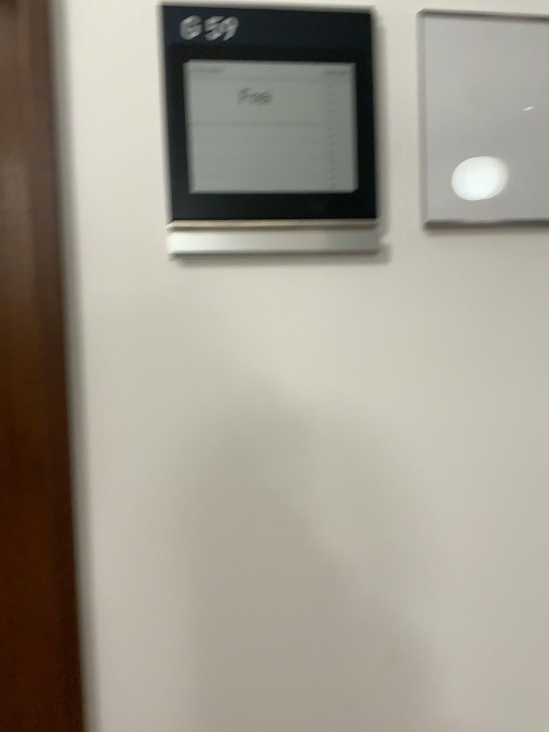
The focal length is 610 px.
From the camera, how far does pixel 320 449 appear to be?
0.63 m

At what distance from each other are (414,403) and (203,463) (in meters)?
0.23

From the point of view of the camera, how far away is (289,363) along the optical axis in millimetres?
623

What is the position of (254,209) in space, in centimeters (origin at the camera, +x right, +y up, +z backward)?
(-2, 15, -60)

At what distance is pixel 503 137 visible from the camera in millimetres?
638

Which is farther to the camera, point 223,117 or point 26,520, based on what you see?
point 26,520

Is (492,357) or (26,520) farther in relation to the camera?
(26,520)

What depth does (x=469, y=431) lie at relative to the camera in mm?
652

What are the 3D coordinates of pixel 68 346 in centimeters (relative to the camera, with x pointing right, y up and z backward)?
(-19, 1, -58)

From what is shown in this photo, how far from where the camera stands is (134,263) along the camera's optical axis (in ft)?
1.96

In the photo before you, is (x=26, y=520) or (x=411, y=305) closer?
(x=411, y=305)

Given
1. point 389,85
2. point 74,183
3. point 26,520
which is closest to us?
point 74,183

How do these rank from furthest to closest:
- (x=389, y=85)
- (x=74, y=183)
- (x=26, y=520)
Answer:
(x=26, y=520) > (x=389, y=85) > (x=74, y=183)

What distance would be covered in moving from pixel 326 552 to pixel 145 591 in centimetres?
19

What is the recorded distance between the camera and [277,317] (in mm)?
620

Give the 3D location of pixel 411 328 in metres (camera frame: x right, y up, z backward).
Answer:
(0.14, 0.03, -0.64)

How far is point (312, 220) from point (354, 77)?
0.15m

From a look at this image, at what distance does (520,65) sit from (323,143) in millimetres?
230

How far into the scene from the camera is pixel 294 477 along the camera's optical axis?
63 cm

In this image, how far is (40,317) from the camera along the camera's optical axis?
58 centimetres

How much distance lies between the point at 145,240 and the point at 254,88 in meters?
0.18

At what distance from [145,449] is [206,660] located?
0.75 ft

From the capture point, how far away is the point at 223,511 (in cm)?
62
